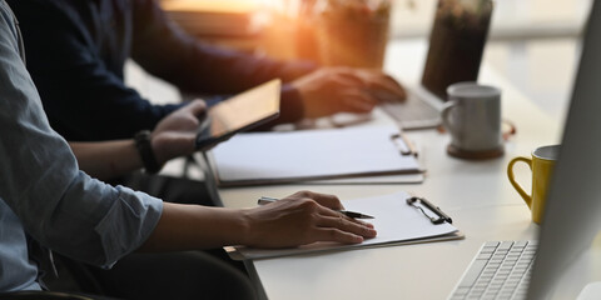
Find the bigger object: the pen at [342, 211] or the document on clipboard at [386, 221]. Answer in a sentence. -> Measured along its longest side, the larger of the pen at [342, 211] and the document on clipboard at [386, 221] is the document on clipboard.
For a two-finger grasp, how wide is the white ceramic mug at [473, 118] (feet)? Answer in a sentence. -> A gripper closing on the white ceramic mug at [473, 118] needs an opening of about 0.3 feet.
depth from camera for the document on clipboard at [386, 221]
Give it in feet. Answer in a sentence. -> The camera is separated from the document on clipboard at [386, 221] by 4.7 feet.
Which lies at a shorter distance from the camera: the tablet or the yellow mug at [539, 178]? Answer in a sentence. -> Comparing the tablet with the yellow mug at [539, 178], the nearer to the camera is the yellow mug.
